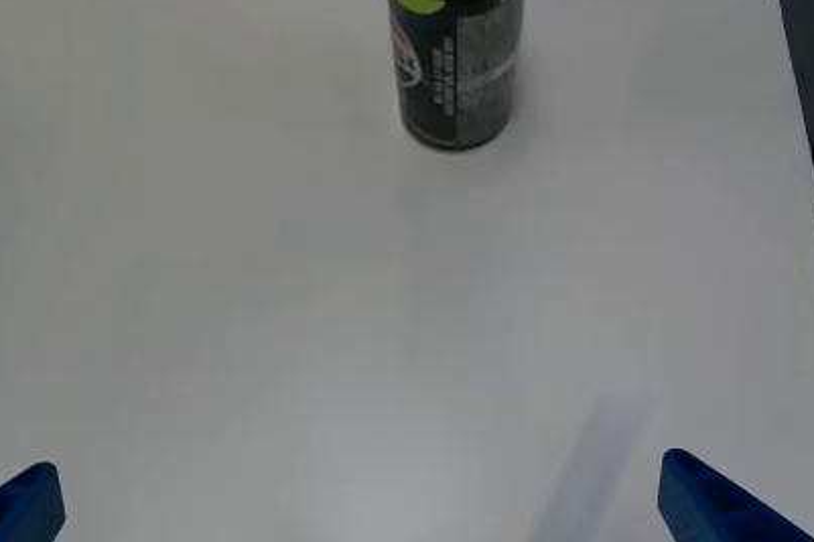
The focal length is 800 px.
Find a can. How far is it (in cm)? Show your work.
Location: (455, 15)
Endpoints: (390, 18), (522, 18)
Span in the image = 522 − 390 = 132 px
True span ≈ 5.0 cm
Distance from the camera = focal length × true span / span in the image = 800 × 5.0 / 132 = 30.3 cm
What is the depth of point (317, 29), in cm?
40.5
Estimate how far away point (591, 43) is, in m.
0.39
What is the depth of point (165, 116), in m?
0.39
